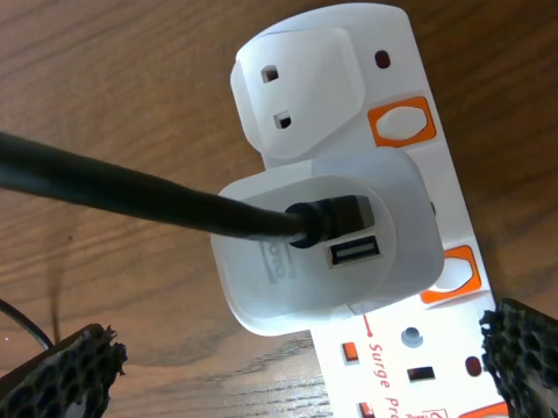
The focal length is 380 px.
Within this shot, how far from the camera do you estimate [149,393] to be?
0.197m

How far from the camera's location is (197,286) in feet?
0.609

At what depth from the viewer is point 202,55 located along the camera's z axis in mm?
180

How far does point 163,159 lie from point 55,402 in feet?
0.422

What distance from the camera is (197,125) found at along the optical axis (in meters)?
0.183

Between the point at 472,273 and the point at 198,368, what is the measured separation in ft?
0.441

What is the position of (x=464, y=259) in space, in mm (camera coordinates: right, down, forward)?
(64, 17, 128)

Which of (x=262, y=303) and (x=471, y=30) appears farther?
(x=471, y=30)

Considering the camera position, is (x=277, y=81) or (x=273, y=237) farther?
(x=277, y=81)

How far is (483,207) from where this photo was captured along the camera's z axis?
14.3 centimetres

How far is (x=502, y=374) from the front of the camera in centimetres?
7.9

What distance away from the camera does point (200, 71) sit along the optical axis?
181mm

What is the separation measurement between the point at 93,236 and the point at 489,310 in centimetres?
19.1

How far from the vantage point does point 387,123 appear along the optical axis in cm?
13.1

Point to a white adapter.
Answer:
(314,251)

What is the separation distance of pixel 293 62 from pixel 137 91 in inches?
3.78

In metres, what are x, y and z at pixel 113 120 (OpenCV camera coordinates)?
(-0.087, -0.047, 0.199)

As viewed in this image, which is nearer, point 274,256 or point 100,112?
point 274,256
